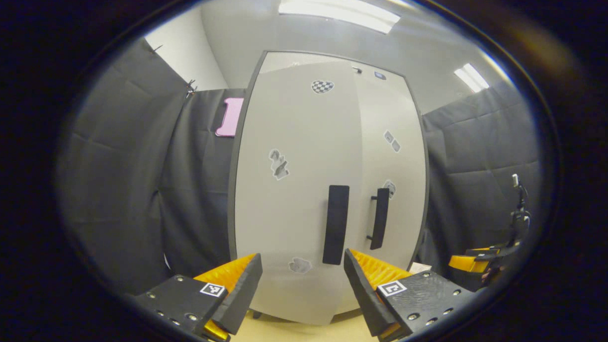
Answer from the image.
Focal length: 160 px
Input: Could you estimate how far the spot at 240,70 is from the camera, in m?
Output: 2.109
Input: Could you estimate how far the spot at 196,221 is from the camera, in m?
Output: 0.763
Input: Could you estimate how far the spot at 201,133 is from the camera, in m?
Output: 0.892
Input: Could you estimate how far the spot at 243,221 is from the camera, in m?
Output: 0.324
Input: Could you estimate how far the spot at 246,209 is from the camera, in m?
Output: 0.327
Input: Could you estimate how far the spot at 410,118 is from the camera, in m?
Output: 0.414
